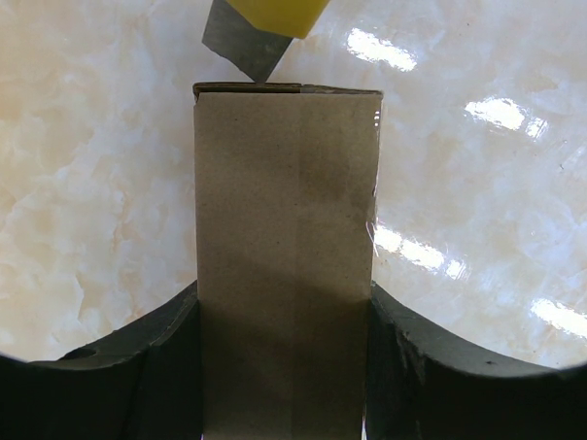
Quick one: fingertip distance to the plain brown cardboard express box near [288, 151]? Reply in plain English.

The gap is 63 millimetres.

